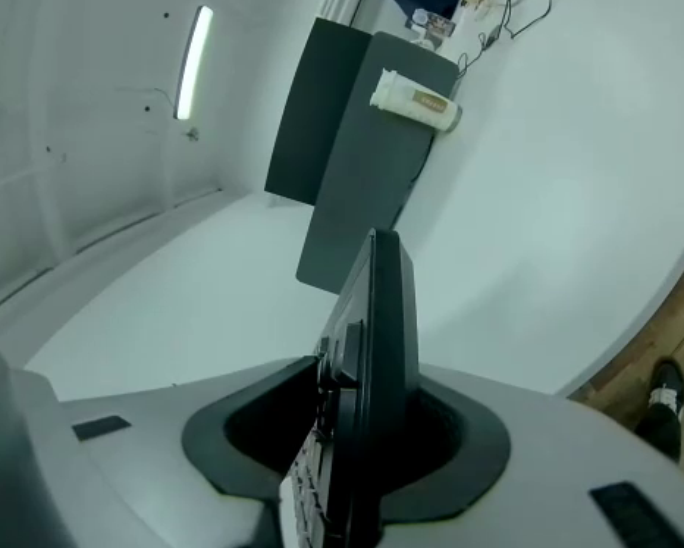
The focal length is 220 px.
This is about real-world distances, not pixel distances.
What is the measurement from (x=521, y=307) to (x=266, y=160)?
3629 mm

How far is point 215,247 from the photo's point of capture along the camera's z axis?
2.141 metres

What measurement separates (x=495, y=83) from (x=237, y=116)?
364.1 cm

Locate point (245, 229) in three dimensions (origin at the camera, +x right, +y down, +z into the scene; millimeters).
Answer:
(-1166, -513, 2554)

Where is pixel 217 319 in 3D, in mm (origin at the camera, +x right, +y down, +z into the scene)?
(-880, 337, 1492)

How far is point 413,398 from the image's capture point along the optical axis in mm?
76

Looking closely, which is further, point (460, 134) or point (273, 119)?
point (273, 119)

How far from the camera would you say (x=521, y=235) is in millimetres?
181

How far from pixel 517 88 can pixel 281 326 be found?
1686mm

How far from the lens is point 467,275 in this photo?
25.9 centimetres

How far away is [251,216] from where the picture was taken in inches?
112.72

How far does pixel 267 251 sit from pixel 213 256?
0.550 metres

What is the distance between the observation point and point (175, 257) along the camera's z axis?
1.853m

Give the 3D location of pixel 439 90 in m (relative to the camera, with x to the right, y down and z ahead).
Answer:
(0.243, -0.457, 0.418)

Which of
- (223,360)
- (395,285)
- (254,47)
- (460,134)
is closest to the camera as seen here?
(395,285)

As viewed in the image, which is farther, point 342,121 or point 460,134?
point 342,121

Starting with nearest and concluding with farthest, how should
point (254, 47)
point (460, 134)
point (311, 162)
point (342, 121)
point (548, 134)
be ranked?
point (548, 134) < point (460, 134) < point (342, 121) < point (311, 162) < point (254, 47)

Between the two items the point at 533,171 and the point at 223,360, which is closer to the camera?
the point at 533,171

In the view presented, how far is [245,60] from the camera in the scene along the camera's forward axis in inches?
86.27

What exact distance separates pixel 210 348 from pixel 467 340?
150.2 cm

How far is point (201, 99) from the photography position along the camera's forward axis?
2206 mm

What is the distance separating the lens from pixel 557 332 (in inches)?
4.85

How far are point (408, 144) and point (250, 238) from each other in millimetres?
2266
